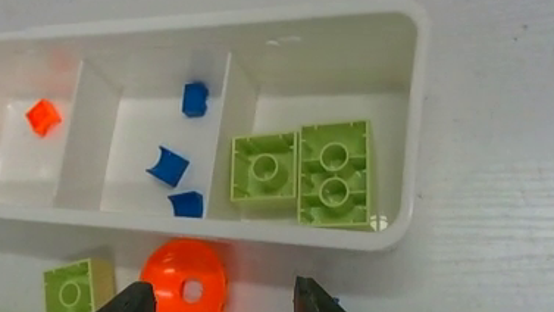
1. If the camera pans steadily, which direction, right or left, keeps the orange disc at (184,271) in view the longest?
Left.
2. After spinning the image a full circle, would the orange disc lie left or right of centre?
Left.
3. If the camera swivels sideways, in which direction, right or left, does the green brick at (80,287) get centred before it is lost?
Left.
